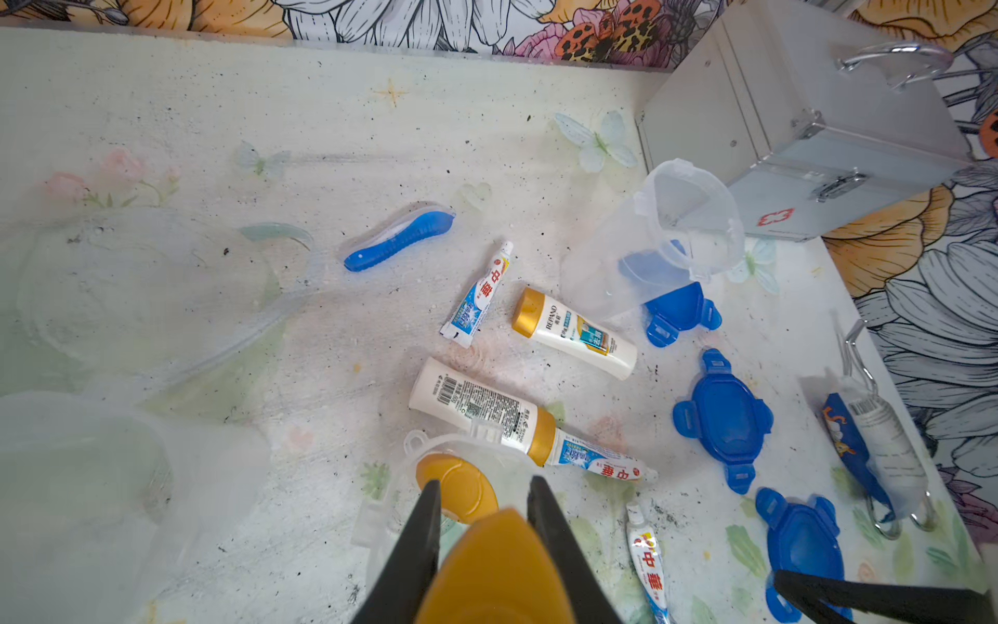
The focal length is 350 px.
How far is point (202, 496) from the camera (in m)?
0.22
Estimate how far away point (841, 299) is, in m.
0.47
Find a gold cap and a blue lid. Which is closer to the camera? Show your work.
Gold cap: at (532, 300), depth ≈ 31.2 cm
Blue lid: at (725, 417), depth ≈ 35.2 cm
Comparison: 31.2 < 35.2
Answer: gold cap
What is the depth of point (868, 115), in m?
0.30
